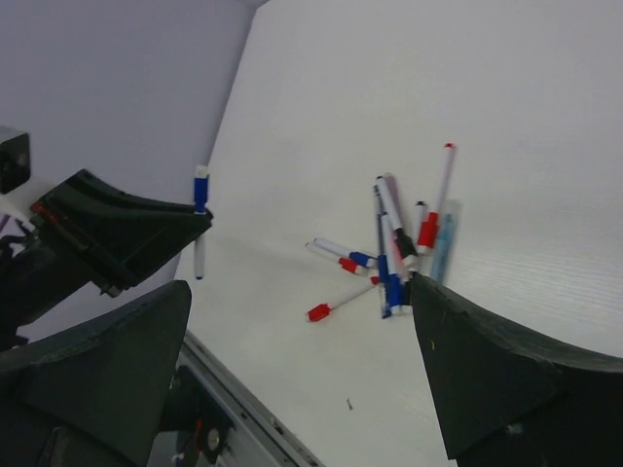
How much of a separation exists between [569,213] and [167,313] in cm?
28.4

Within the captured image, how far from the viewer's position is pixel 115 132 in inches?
29.34

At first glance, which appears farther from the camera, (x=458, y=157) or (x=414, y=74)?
(x=414, y=74)

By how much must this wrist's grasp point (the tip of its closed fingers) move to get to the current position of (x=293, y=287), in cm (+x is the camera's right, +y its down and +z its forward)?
(-2.1, 4.8, 36.1)

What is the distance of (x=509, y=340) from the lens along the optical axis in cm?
8.4

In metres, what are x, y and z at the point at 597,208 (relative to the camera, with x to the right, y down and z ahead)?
(0.199, -0.019, 0.266)

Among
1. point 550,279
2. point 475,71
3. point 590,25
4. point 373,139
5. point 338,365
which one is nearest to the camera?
point 550,279

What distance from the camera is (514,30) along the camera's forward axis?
0.351 m

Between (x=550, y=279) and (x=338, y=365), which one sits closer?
(x=550, y=279)

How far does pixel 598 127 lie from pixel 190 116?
74.6cm

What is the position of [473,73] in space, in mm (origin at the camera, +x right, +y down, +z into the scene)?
(157, -160, 374)

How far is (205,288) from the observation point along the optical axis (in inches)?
27.73

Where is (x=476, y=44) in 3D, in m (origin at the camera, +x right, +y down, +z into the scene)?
(0.164, -0.192, 0.381)

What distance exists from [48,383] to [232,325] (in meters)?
0.551

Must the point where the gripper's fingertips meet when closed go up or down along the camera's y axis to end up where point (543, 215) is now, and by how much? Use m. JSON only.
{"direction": "up", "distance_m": 0.035}

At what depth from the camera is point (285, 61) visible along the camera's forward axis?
0.696 meters

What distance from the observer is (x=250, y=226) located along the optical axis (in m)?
0.639

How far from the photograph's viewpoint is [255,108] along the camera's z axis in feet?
2.438

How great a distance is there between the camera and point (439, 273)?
343 mm

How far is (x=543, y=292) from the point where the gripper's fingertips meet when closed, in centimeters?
21.8

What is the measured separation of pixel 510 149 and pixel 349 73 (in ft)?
0.930

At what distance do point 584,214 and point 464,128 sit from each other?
13.8cm

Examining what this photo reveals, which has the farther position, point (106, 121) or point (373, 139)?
point (106, 121)

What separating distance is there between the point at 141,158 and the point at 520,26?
2.274 ft

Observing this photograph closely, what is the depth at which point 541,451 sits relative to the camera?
68 millimetres

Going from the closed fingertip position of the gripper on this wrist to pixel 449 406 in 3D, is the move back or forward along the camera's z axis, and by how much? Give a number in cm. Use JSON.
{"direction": "back", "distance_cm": 4.0}

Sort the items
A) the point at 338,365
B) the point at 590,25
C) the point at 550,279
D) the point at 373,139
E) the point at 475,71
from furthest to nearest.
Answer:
the point at 373,139 → the point at 338,365 → the point at 475,71 → the point at 590,25 → the point at 550,279
